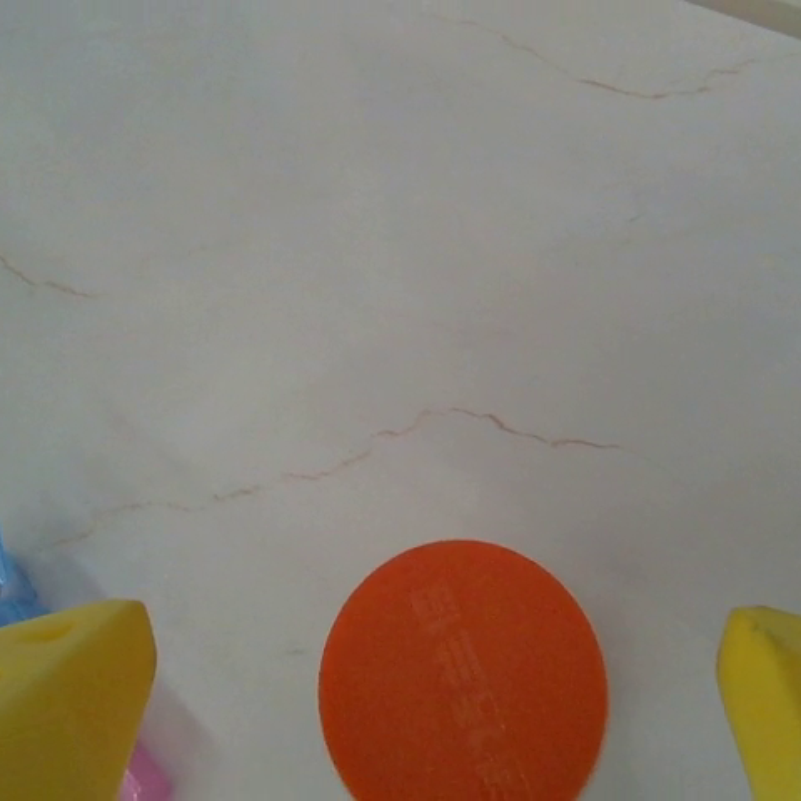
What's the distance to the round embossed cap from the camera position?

110mm

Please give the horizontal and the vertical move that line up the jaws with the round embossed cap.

right by 5mm, then down by 20mm

